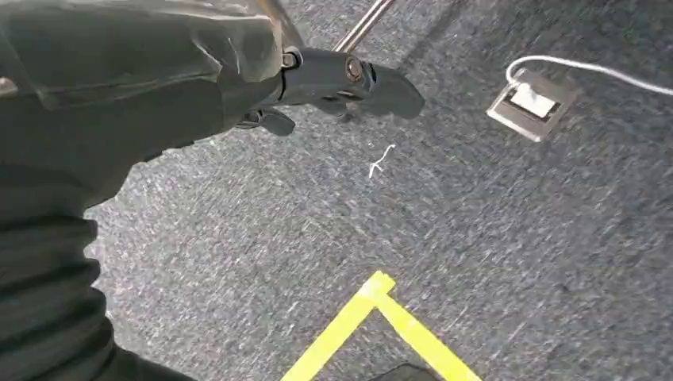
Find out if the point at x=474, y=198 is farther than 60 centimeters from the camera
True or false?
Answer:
false
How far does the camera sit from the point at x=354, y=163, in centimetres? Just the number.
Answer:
36.9
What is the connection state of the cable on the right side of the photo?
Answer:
Plugged in
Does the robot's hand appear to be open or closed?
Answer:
The hand appears to be open, with its fingers extended.
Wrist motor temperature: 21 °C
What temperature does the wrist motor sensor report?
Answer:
The wrist motor sensor reports a temperature of 21 °C.
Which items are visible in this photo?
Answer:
Robotic hand, yellow tape, floor socket, white cable, metal rod, carpet
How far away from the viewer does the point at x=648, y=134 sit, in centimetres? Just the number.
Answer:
29.8
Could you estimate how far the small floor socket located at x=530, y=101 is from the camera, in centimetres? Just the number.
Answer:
32.8
